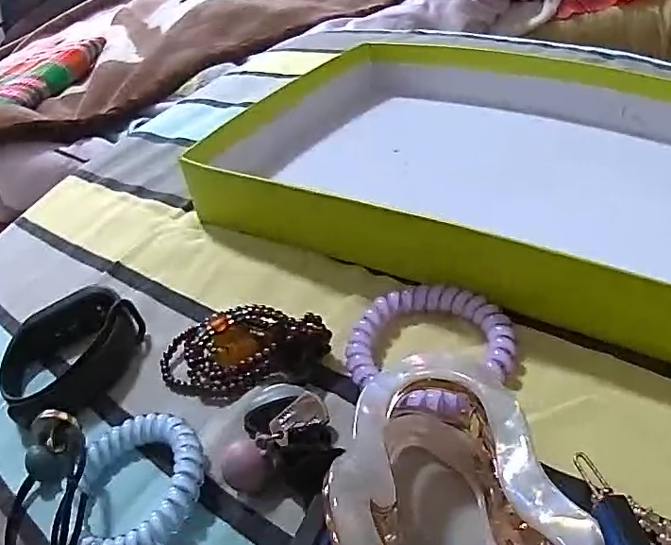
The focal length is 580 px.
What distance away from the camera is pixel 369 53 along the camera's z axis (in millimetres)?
335

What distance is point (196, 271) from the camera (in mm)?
244

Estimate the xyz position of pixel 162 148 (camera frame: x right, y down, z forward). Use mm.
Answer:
(-115, -82, 365)

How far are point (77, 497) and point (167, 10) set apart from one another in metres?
1.077

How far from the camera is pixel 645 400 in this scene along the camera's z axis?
14.6 cm

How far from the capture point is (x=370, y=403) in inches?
5.21

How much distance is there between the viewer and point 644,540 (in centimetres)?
8.1

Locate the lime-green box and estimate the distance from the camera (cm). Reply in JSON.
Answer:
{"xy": [545, 256], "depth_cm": 15.6}

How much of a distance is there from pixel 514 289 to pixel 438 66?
18.6cm

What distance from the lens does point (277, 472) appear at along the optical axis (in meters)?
0.152

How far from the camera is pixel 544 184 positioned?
0.773 ft

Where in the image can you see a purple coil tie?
[432, 322]

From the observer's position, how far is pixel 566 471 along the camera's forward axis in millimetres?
137

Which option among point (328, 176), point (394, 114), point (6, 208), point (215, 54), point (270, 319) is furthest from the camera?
point (215, 54)

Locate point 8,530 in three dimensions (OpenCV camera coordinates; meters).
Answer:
(-0.118, 0.080, 0.164)

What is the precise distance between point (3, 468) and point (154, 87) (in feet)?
1.799

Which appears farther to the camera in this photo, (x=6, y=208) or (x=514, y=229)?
(x=6, y=208)

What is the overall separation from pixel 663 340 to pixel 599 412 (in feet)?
0.094

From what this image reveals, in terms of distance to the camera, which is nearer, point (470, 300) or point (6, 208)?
point (470, 300)
